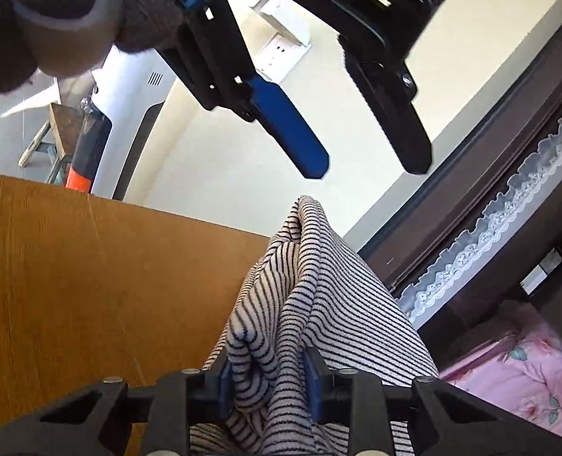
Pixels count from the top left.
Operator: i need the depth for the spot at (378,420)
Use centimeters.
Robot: Roughly 6.8 centimeters.
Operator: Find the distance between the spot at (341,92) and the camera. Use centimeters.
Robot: Roughly 56.1 centimeters.
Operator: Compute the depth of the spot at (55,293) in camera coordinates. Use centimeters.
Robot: Roughly 15.7 centimeters.
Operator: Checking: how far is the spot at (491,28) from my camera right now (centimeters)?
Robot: Roughly 41.8 centimeters.
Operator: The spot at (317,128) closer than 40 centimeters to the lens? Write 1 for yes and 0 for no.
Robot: 0
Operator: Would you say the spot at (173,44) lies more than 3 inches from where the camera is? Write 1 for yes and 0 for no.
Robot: 1
